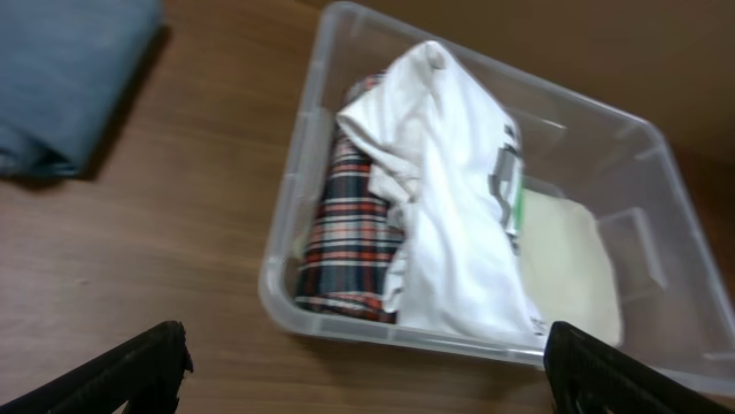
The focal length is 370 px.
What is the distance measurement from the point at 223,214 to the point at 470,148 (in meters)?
0.224

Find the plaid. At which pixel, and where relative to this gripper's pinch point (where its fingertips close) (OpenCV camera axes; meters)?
[350, 230], offset (-0.013, -0.017, 0.181)

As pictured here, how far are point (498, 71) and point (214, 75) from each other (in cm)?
29.8

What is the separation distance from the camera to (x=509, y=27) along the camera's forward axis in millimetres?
513

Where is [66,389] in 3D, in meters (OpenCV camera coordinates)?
(-0.050, 0.030, 0.061)

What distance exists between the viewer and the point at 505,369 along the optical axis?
1.212 ft

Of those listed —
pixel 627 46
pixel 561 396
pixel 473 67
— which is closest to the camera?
pixel 561 396

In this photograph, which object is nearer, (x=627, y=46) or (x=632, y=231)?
(x=632, y=231)

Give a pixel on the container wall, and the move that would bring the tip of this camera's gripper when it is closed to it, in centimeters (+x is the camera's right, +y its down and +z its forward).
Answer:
(287,308), offset (-4.2, 1.9, 10.0)

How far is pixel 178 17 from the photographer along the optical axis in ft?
1.384

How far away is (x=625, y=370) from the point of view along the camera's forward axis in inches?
2.65

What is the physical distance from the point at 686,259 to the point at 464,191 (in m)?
0.242

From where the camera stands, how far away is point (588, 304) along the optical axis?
362 millimetres

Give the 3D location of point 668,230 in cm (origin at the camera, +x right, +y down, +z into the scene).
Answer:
(29.8, 2.2, 36.6)

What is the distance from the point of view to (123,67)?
0.339 meters

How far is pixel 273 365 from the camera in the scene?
300 mm

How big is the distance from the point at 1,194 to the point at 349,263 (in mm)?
277

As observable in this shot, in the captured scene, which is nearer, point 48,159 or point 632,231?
point 48,159

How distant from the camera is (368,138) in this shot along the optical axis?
290mm
